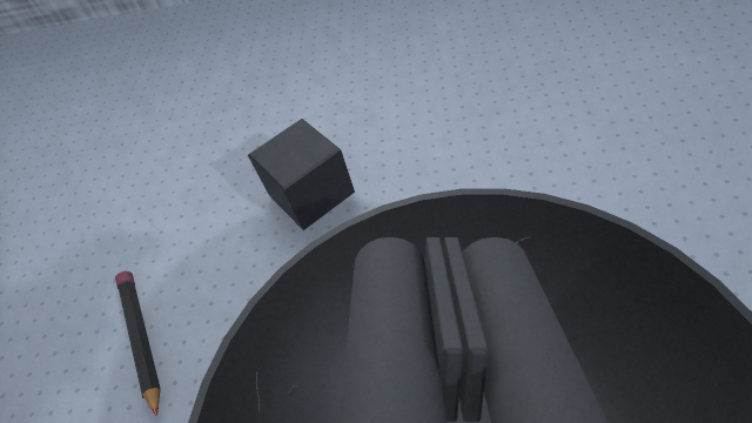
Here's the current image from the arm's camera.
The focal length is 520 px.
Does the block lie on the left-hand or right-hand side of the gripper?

left

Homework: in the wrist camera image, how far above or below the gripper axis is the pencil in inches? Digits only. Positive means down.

4.8

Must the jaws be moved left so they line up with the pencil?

Yes

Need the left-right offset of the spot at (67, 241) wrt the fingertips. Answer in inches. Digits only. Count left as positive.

8.1

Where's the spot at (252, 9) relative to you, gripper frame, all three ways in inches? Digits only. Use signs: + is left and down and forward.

4.9, -0.5, 15.9

